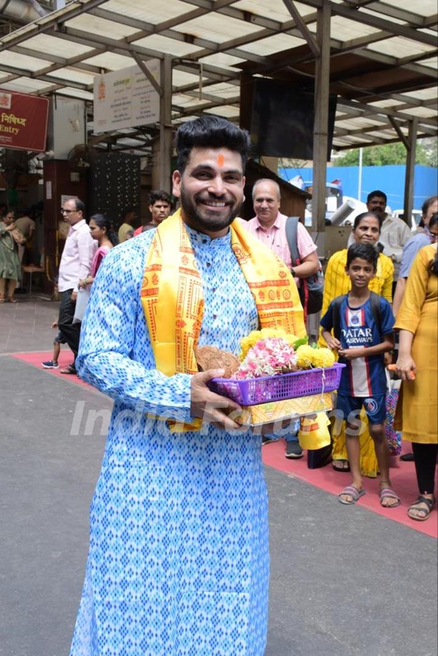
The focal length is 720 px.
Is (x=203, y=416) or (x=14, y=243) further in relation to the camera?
(x=14, y=243)

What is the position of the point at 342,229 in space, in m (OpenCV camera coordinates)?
(2.01, -1.60, 11.70)

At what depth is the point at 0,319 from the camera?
11680 mm

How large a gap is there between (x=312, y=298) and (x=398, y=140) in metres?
12.5

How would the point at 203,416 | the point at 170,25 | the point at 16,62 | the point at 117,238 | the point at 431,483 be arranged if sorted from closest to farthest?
the point at 203,416 → the point at 431,483 → the point at 117,238 → the point at 170,25 → the point at 16,62

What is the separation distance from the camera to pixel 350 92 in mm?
12391

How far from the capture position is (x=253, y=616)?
6.64 ft

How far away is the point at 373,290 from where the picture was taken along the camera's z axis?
5.08 meters

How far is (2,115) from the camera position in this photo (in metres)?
13.1

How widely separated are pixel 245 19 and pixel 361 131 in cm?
799

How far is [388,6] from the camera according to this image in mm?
8320

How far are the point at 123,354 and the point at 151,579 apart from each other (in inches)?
23.8

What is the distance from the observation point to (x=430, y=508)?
14.6ft

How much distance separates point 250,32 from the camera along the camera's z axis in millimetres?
9406

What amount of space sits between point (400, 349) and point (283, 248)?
1.14m

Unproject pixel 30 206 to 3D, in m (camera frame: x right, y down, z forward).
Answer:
(-4.33, -2.80, 16.61)

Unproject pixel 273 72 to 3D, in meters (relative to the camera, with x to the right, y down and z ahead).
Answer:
(0.81, -3.79, 10.70)

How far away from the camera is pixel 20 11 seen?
44.4 feet

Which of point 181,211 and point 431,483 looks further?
point 431,483

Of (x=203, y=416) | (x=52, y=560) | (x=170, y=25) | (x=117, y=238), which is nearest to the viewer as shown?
(x=203, y=416)

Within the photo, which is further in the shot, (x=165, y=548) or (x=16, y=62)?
(x=16, y=62)

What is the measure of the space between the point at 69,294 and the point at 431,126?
11.1 metres

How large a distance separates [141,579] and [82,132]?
1404 centimetres
